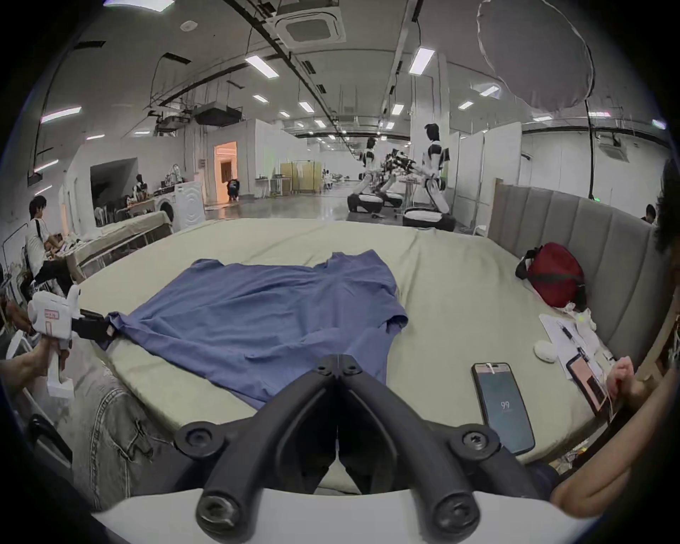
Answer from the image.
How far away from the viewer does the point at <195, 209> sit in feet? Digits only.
7.9
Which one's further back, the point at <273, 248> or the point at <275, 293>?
point at <273, 248>
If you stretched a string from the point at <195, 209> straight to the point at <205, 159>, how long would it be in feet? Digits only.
19.0
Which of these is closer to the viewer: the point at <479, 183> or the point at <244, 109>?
point at <479, 183>
